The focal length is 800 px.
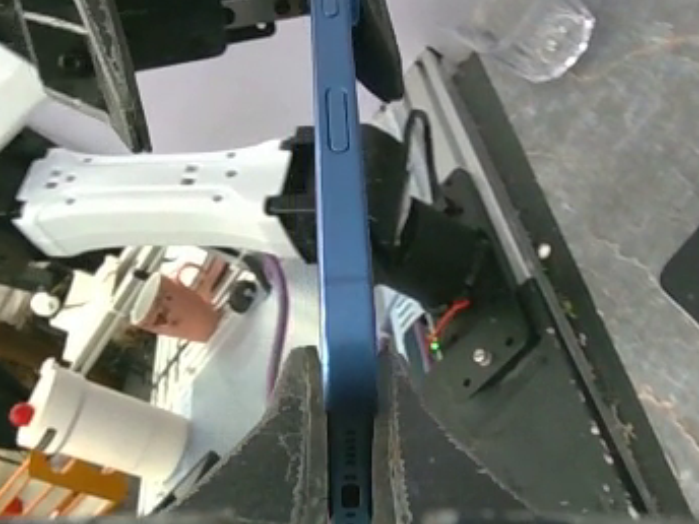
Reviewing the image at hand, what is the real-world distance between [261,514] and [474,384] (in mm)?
426

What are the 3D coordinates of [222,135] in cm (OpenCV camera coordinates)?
(-13.3, -13.3, 83.8)

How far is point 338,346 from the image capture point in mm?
108

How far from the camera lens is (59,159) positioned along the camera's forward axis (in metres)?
0.546

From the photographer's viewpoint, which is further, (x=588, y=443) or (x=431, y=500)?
(x=588, y=443)

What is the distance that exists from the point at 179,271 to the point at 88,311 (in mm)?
529

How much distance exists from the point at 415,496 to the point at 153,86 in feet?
2.536

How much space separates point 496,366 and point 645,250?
0.112 m

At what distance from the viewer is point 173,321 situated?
95.2 centimetres

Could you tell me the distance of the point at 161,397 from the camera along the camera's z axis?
41.47 inches

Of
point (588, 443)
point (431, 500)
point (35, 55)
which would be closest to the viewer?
point (431, 500)

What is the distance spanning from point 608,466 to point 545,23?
12.44 inches

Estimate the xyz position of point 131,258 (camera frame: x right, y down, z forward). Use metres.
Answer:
(-0.400, -0.006, 1.468)

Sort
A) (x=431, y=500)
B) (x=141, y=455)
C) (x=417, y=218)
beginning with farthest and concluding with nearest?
(x=141, y=455) > (x=417, y=218) > (x=431, y=500)

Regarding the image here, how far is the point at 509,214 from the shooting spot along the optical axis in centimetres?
55.3

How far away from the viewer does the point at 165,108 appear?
81.3 cm

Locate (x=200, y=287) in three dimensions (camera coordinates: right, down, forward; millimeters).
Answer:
(-186, 32, 999)

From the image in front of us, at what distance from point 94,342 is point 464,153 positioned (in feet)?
3.325

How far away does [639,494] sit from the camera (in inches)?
14.61

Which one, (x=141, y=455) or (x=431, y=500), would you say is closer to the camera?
(x=431, y=500)

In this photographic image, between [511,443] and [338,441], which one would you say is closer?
[338,441]

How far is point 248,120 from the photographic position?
2.723 feet

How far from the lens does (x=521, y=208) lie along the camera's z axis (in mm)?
548
